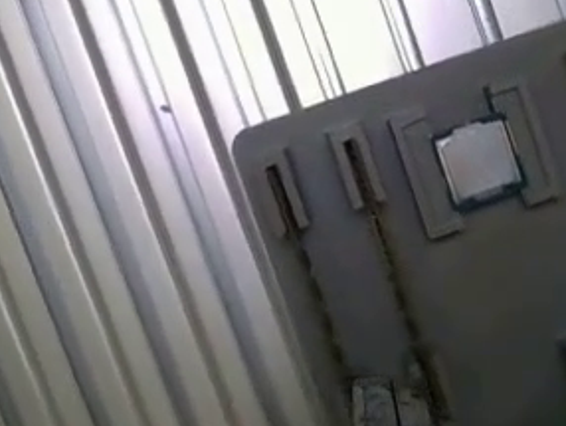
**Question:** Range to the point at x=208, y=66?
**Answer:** 14.4in.

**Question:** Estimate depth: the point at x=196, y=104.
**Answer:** 14.5in.

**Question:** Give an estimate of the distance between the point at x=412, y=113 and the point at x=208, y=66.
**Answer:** 3.8in.

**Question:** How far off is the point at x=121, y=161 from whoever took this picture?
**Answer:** 14.7in.

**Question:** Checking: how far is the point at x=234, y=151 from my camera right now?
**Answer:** 14.3in.

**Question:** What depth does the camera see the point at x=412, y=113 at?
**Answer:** 13.7in.

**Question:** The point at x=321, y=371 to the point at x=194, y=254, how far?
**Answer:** 3.2in.

